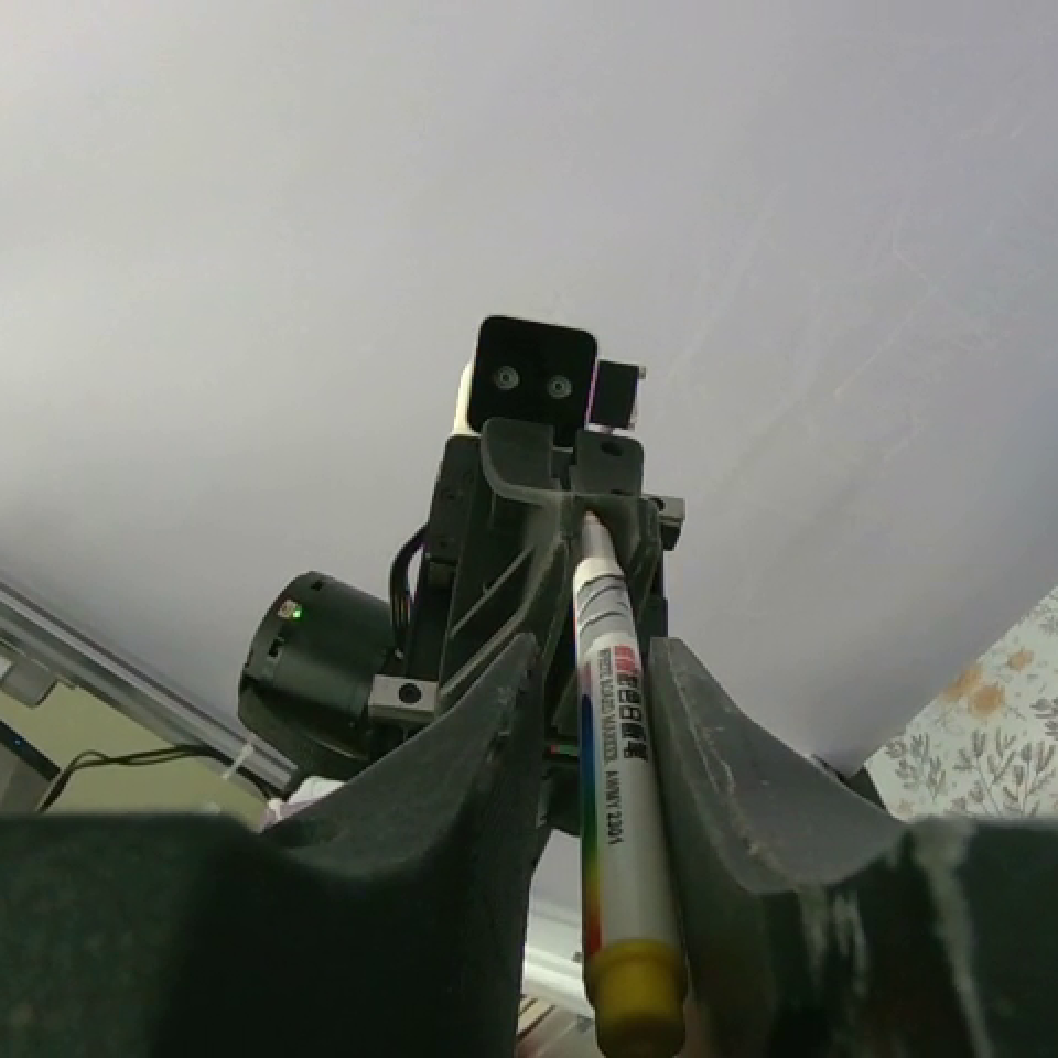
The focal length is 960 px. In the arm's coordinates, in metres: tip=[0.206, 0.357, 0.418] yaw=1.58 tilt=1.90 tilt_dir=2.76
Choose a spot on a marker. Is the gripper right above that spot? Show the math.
Marker: pixel (631, 957)
Going straight down, the gripper lands at: (599, 656)
Gap right in the picture ≈ 0.006 m
Gap up in the picture ≈ -0.066 m
Picture right, in the arm's axes = (cos(yaw), sin(yaw)) = (cos(1.58), sin(1.58)) = (-0.009, 1.000)
Picture up, in the arm's axes = (-sin(yaw), cos(yaw)) = (-1.000, -0.009)
Move = gap right · picture right + gap up · picture up = 0.006 · (-0.009, 1.000) + (-0.066) · (-1.000, -0.009) = (0.066, 0.007) m
Goal = tip + move = (0.206, 0.357) + (0.066, 0.007) = (0.272, 0.364) m
Length of the move = √(0.066² + 0.007²) = 0.066 m
Lined up (within 0.02 m)? 0.066 ≥ 0.02, so no
